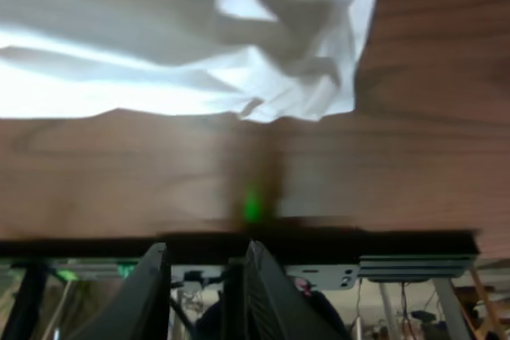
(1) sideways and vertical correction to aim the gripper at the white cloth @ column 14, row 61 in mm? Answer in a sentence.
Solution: It needs 103 mm left and 28 mm up.
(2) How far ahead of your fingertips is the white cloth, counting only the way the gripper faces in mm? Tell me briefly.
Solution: Around 118 mm forward.
